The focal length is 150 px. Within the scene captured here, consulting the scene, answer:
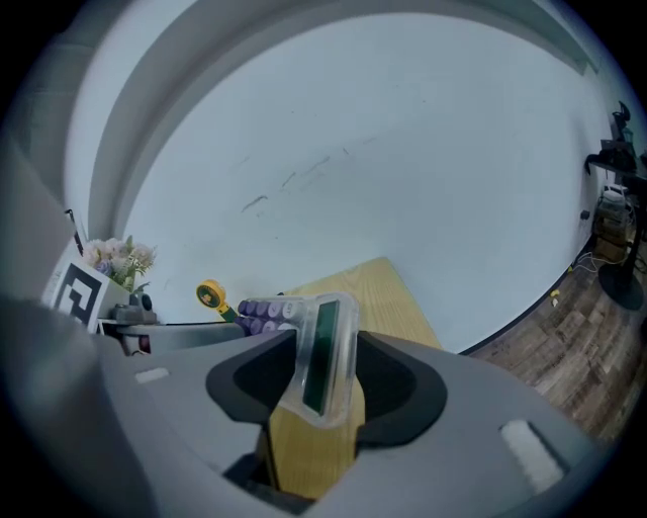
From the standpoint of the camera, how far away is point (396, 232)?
0.325 metres

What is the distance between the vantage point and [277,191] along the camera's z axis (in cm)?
31.6

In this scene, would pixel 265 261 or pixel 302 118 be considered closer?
pixel 302 118

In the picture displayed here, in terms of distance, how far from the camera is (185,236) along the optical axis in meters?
0.382

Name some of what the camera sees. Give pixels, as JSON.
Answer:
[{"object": "green display", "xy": [324, 354]}]

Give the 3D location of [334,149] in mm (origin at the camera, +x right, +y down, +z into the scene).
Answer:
(17, -217, 274)

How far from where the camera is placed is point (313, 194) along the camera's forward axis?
313 mm

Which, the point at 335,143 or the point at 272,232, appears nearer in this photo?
the point at 335,143

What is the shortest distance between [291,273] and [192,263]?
35.9 cm

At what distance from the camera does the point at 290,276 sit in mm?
393

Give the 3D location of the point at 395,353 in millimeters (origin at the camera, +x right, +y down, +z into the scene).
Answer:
(38, 53, 70)

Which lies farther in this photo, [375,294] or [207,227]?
[207,227]

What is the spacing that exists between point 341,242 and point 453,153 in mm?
335

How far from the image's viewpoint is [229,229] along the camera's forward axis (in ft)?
1.178

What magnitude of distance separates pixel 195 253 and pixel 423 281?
0.679m

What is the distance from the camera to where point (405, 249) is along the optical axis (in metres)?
0.338

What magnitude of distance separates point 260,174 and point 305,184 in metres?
0.109

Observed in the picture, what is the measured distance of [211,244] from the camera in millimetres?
382
